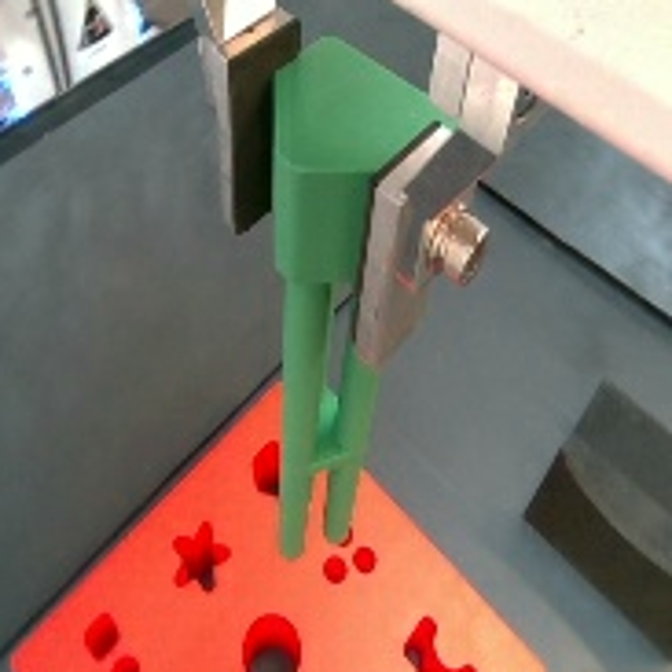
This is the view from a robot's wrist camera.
lens-to-point at (387,615) distance: 35.8cm.
the point at (141,236) depth: 42.6cm.
extra camera distance the point at (578,214) compared to the point at (280,148): 46.2cm.
distant one of the point at (291,365), the point at (45,449): The point at (45,449).
the point at (262,247) range from camera: 49.0cm.
